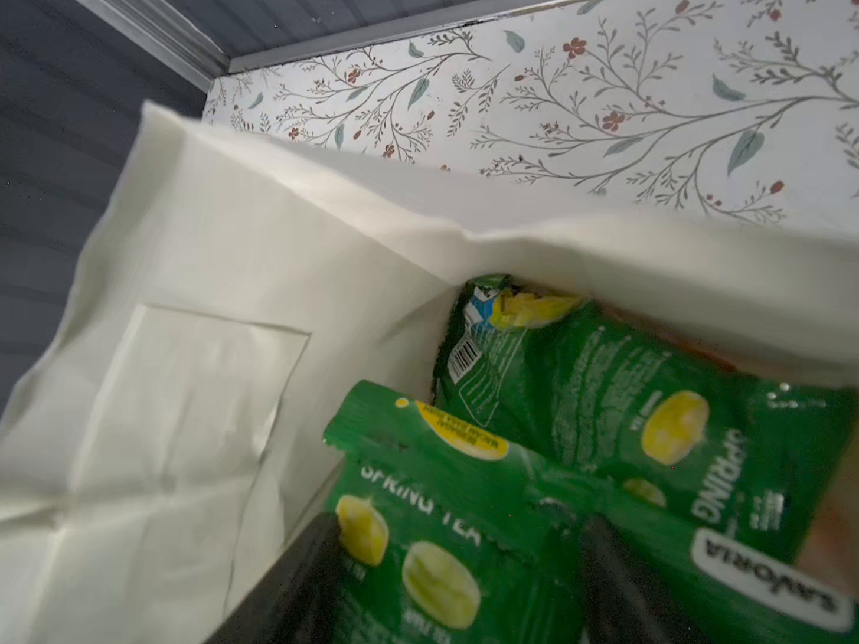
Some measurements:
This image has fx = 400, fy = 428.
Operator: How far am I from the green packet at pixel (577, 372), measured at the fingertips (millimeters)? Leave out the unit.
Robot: 58
